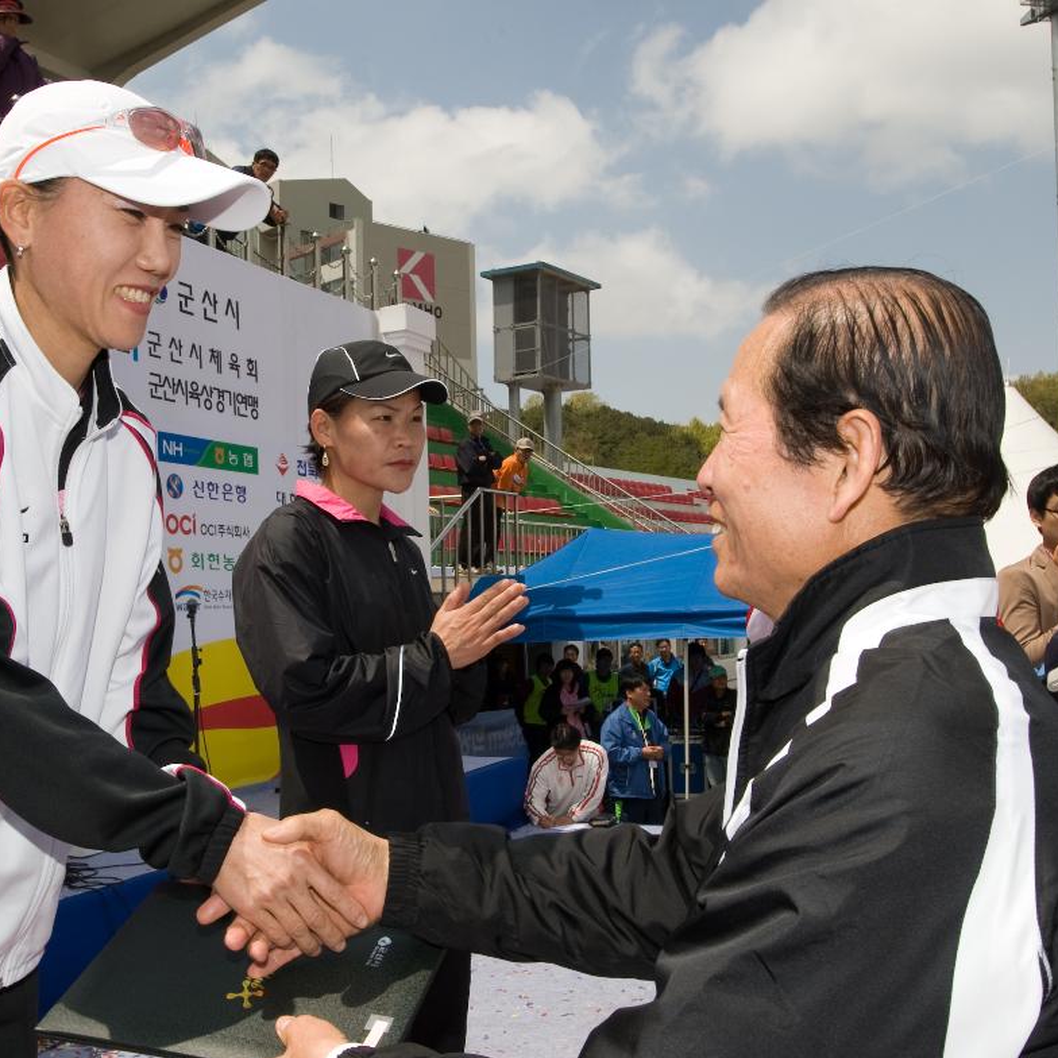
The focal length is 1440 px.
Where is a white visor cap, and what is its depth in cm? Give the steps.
Location: (114, 155)
Edge pixels: (0, 124), (270, 204)
Size in the image = √((270 − 0)² + (204 − 124)²) = 282 px
Actual size ≈ 25.7 cm
Depth = focal length × actual size ÷ size in the image = 1440 × 25.7 ÷ 282 = 131.2 cm
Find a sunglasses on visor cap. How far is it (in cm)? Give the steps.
Location: (141, 130)
Edge pixels: (24, 154), (197, 128)
Size in the image = √((197 − 24)² + (154 − 128)²) = 175 px
Actual size ≈ 16.5 cm
Depth = focal length × actual size ÷ size in the image = 1440 × 16.5 ÷ 175 = 135.8 cm
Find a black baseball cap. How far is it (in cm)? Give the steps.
Location: (369, 375)
Edge pixels: (313, 370), (443, 381)
Size in the image = √((443 − 313)² + (381 − 370)²) = 130 px
Actual size ≈ 17.6 cm
Depth = focal length × actual size ÷ size in the image = 1440 × 17.6 ÷ 130 = 195.0 cm
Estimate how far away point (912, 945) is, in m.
0.861
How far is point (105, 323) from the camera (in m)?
1.335
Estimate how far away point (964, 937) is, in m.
0.864
